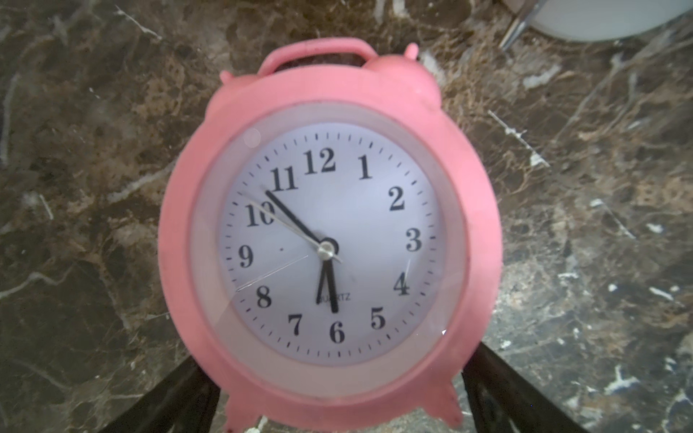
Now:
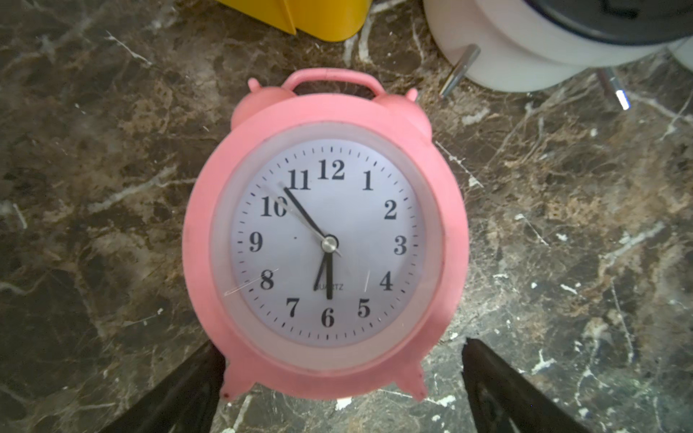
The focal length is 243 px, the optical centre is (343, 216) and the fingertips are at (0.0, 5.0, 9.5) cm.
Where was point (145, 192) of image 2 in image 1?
[161, 181]
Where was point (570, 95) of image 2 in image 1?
[678, 40]
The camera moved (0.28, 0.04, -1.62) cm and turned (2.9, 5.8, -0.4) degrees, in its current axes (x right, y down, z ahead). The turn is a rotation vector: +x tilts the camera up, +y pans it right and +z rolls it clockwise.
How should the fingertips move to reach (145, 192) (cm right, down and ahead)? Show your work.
In image 1: (161, 181)
Lens distortion: small
Without the rotation = (161, 181) rotated by (-2.9, -5.8, 0.4) degrees = (121, 190)
Parallax in x = 121 - 145 = -24 px
Pixels from centre = 121 - 343 = -222 px
Depth = (focal length * move right - pixels from centre * move ahead) / parallax = (243 * 0.28 - (-222) * (-1.62)) / (-24) = (68.04 - 359.64) / (-24) = -291.6 / (-24) = 12.2 cm
Right of the camera = (x - centre x) * depth / focal length = (145 - 343) * 12.2 / 243 = -9.9 cm
Down from the camera = (y - centre y) * depth / focal length = (192 - 216) * 12.2 / 243 = -1.2 cm
From the fingertips = (right, down, depth) - fingertips = (-9.9, -1.2, 12.2) - (0.0, 5.0, 9.5) = (-9.9, -6.2, 2.7) cm
If I closed now, would that point be between the fingertips? no
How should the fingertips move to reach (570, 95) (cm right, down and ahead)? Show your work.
In image 1: (678, 40)
Lens distortion: small
Without the rotation = (678, 40) rotated by (-2.9, -5.8, 0.4) degrees = (608, 79)
Parallax in x = 608 - 570 = 38 px
Pixels from centre = 608 - 343 = 265 px
Depth = (focal length * move right - pixels from centre * move ahead) / parallax = (243 * 0.28 - 265 * (-1.62)) / 38 = (68.04 - (-429.3)) / 38 = 497.34 / 38 = 13.1 cm
Right of the camera: about 12.3 cm
Down from the camera: about -6.1 cm
From the fingertips = (right, down, depth) - fingertips = (12.3, -6.1, 13.1) - (0.0, 5.0, 9.5) = (12.3, -11.1, 3.6) cm
If I closed now, would that point be between the fingertips? no
